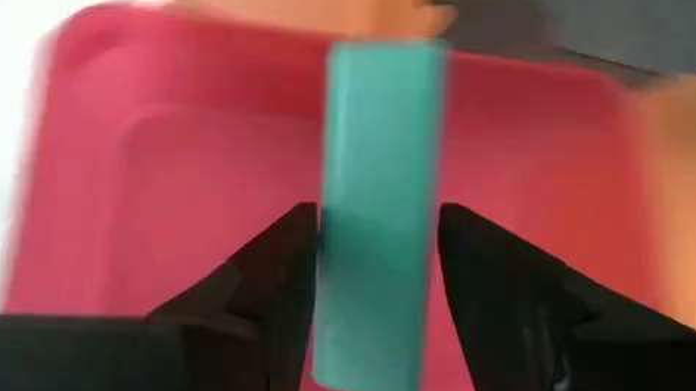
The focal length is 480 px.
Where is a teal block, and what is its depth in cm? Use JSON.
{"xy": [387, 75], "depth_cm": 9.6}
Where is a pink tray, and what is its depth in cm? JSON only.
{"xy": [177, 155], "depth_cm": 18.6}
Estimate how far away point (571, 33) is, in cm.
24.8
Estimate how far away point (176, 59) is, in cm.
15.3
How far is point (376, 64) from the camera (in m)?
0.097
